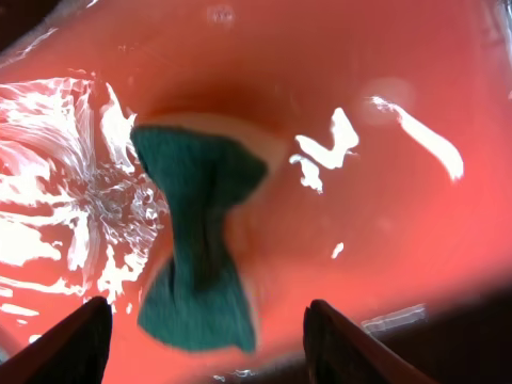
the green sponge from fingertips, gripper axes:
0.3cm to the left / 0.0cm up / 3.3cm forward
